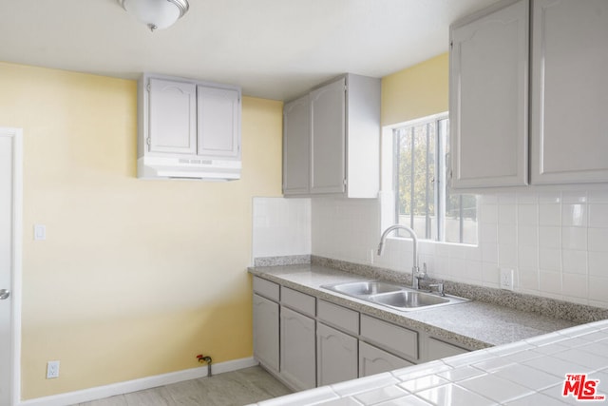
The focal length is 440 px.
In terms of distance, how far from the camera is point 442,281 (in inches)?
108

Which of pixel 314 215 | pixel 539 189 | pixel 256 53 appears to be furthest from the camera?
pixel 314 215

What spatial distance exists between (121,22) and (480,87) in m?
1.86

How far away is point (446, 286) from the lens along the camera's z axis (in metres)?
2.70

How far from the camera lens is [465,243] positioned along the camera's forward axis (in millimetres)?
2719

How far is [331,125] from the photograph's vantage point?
3.32 metres

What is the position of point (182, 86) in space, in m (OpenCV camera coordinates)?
(-0.90, -0.87, 3.27)

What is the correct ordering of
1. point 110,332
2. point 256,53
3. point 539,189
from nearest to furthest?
point 539,189 < point 256,53 < point 110,332

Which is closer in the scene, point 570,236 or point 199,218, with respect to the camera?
point 570,236

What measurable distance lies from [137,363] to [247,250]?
1238 mm

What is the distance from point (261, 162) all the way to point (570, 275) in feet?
8.52

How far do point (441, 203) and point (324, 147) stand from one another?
3.24 feet

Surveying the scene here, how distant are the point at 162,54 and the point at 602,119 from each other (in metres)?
2.41

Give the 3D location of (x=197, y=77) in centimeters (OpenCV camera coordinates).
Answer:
(-80, -94, 328)

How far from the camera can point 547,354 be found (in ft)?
3.43

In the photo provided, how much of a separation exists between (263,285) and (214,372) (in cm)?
84

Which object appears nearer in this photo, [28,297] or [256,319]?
[28,297]

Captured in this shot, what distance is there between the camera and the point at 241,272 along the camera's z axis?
12.6 ft

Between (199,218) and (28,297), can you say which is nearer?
(28,297)

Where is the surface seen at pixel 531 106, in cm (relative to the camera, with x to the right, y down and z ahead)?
(98, -41, 189)

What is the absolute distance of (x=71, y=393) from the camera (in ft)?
10.4

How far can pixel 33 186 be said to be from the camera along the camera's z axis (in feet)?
10.0

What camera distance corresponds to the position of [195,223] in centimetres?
363
